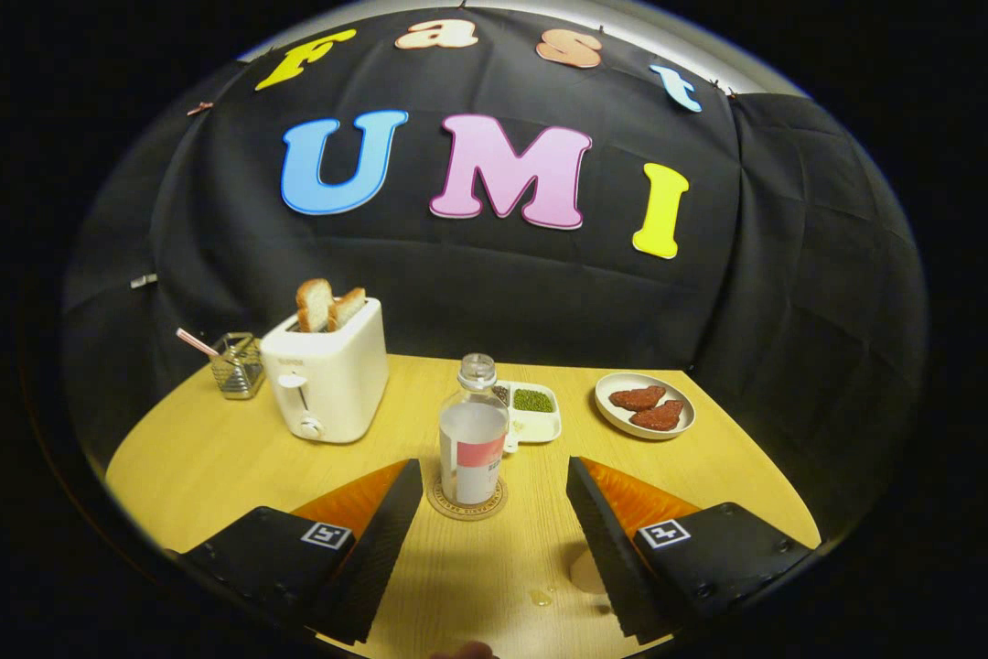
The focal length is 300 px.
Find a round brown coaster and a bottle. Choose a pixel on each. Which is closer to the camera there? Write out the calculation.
Round brown coaster: pixel (470, 513), depth: about 26.0 cm
Bottle: pixel (475, 413), depth: about 21.6 cm
Comparison: 21.6 < 26.0
Answer: bottle
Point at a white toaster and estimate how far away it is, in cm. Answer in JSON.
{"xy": [324, 364], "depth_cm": 28.0}
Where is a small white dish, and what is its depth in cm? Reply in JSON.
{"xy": [613, 383], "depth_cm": 54.0}
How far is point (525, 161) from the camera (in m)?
0.553
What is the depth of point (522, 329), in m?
0.727
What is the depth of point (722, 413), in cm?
47.8
